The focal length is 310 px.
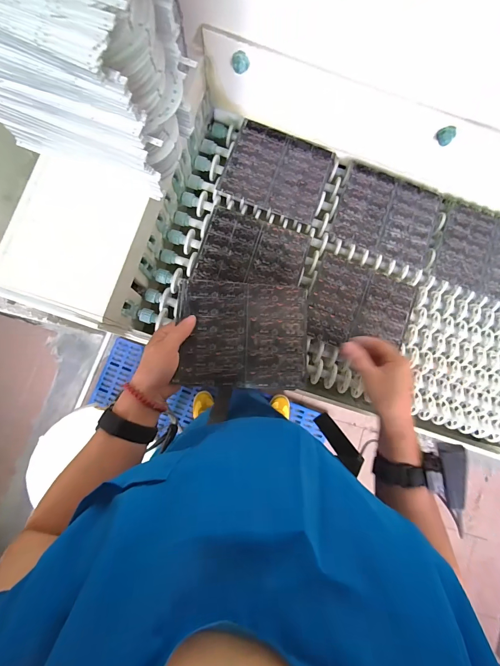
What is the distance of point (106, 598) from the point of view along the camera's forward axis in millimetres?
161

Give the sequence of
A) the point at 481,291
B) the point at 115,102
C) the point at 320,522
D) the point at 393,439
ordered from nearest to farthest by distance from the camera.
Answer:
the point at 320,522 → the point at 115,102 → the point at 393,439 → the point at 481,291

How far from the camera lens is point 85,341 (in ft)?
4.719

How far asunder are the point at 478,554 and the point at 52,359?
2131 millimetres

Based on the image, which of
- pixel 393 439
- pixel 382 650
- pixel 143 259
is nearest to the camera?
pixel 382 650

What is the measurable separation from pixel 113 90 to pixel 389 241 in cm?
44.9

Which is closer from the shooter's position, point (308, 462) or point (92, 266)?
point (308, 462)

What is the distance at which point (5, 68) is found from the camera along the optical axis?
262mm

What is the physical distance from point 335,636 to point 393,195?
0.583 metres

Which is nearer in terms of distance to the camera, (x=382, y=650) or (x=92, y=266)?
(x=382, y=650)

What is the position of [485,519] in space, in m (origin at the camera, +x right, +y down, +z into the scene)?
(1.086, 0.863, 1.441)

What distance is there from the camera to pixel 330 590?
0.182m

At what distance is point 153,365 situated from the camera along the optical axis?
387 mm

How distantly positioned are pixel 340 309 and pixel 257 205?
8.79 inches

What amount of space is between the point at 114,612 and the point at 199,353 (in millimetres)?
284

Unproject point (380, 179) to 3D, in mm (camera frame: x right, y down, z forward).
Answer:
(227, -268, 545)

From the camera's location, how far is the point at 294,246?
51.5cm

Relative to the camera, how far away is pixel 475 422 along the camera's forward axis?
522mm

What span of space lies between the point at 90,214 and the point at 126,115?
0.174 m

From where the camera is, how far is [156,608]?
15.9 centimetres

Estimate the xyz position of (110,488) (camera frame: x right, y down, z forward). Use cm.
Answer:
(-11.1, 12.4, 24.8)

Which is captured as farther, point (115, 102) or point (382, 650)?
point (115, 102)

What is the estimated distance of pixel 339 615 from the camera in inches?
6.81
